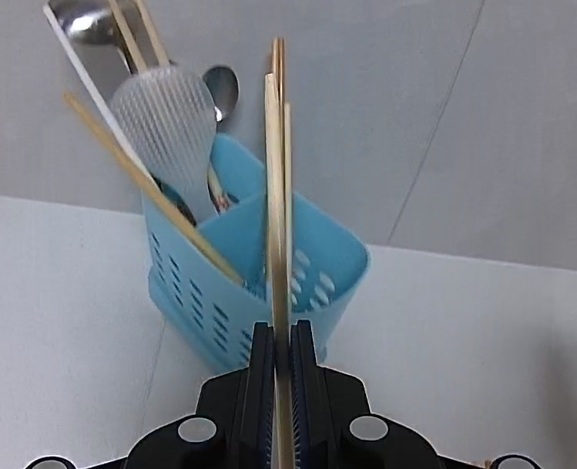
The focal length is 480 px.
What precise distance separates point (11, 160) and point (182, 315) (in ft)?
0.766

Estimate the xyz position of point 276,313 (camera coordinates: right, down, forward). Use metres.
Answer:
(-0.003, 0.022, 0.131)

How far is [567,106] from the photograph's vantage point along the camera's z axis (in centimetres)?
34.0

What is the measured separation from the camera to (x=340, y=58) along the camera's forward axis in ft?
1.072

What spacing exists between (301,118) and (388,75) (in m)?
0.077

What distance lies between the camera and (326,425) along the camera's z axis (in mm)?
83

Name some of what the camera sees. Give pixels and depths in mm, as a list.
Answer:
- blue utensil holder [320, 259]: 317 mm
- plain wooden chopstick [276, 216]: 136 mm

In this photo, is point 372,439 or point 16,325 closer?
point 372,439

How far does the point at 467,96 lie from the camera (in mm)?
343

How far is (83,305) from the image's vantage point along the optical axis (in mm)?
375

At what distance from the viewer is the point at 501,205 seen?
1.393 feet

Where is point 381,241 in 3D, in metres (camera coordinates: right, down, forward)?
(0.093, 0.007, 0.466)

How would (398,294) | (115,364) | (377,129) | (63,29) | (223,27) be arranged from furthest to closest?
(398,294) > (377,129) > (115,364) > (223,27) > (63,29)

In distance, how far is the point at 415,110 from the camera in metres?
0.356

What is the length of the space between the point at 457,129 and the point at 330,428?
0.336 metres

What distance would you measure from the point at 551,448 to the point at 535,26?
348 mm

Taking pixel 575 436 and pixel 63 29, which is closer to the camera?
pixel 63 29

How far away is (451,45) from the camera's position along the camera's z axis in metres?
0.314
